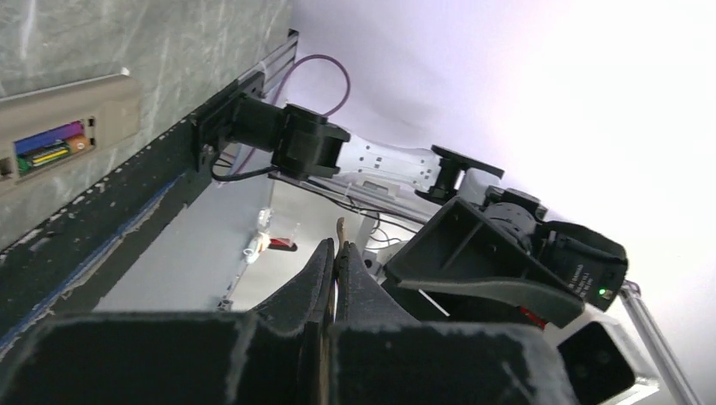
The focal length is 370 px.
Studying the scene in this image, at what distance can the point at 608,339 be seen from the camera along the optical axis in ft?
0.737

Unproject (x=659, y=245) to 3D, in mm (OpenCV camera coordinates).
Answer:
(767, 109, 935)

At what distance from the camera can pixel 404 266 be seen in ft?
0.644

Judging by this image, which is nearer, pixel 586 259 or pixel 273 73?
pixel 586 259

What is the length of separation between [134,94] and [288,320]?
0.833ft

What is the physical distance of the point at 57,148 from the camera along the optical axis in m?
0.206

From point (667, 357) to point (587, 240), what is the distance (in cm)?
67.6

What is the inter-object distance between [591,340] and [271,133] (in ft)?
1.305

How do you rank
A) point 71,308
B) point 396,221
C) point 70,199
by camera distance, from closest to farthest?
point 70,199 → point 71,308 → point 396,221

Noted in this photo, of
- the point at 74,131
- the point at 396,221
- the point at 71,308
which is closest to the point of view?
the point at 74,131

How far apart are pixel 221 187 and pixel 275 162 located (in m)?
0.126

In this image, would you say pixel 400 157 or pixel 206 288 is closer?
pixel 400 157

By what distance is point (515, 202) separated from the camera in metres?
0.362

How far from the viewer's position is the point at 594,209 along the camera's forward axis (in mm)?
884

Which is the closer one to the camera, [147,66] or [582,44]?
[147,66]

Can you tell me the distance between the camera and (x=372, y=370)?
0.104 feet

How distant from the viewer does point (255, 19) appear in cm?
47.9

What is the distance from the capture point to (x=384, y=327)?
0.034m

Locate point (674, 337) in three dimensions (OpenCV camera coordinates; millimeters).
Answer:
(983, 420, 1138)

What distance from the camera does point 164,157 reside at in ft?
1.193

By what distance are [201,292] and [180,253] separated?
17.9 cm

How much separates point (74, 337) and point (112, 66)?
28.7cm

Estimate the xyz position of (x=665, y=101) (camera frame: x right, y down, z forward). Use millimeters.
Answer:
(592, -195, 708)
